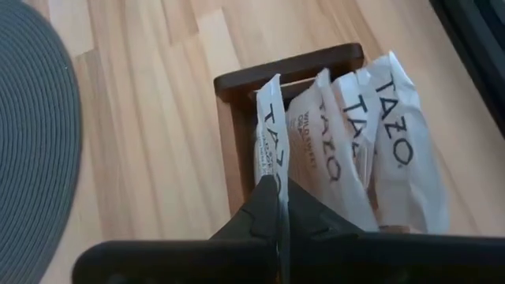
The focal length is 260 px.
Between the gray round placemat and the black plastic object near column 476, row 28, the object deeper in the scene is the gray round placemat.
